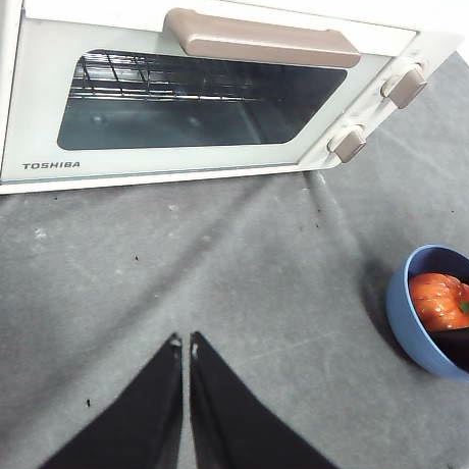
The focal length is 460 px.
1. How far away along the pointing direction is the green stem from the gripper fingertips?
26.5 centimeters
2. For the green stem, what's the left/right correction for the gripper?
Right by 25.7 centimeters
3. Tell me the gap between the fingertips and the blue bowl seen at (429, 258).
41.7 centimeters
